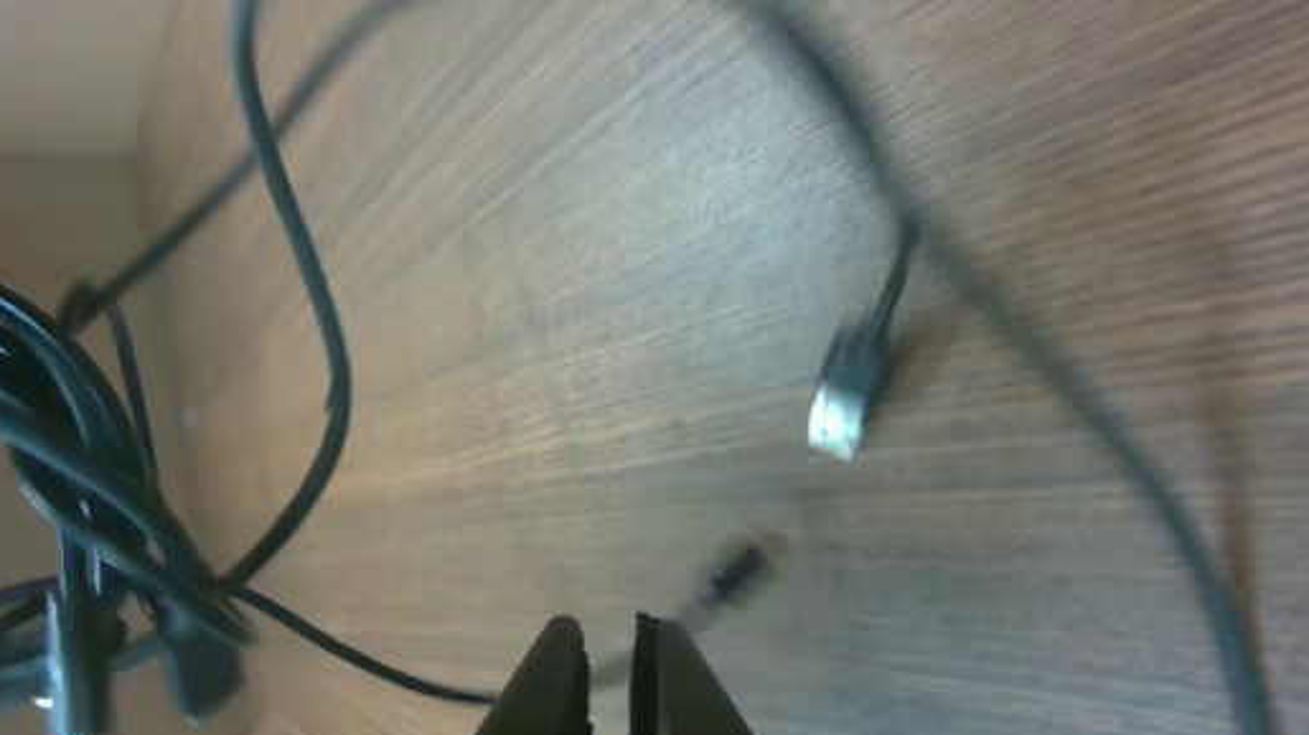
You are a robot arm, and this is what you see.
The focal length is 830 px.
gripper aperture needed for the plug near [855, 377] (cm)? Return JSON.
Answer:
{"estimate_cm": 1.6}
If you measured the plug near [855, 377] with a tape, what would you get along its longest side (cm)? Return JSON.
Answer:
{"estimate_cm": 3.5}
